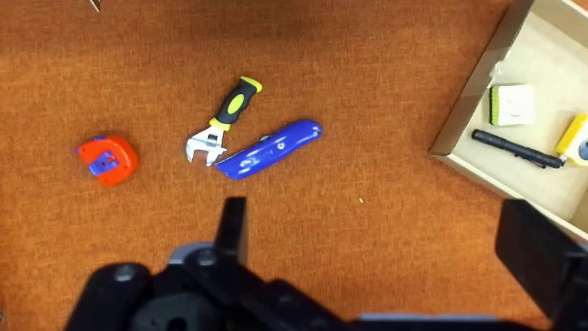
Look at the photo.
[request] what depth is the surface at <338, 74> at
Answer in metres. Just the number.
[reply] 0.593
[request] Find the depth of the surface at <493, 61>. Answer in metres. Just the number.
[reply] 0.591
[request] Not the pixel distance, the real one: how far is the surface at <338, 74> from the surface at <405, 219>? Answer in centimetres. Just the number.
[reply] 21.3
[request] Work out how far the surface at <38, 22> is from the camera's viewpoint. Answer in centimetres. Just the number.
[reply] 53.9
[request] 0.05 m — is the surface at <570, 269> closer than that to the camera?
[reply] no
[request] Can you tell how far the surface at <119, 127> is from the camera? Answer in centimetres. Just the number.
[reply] 55.7
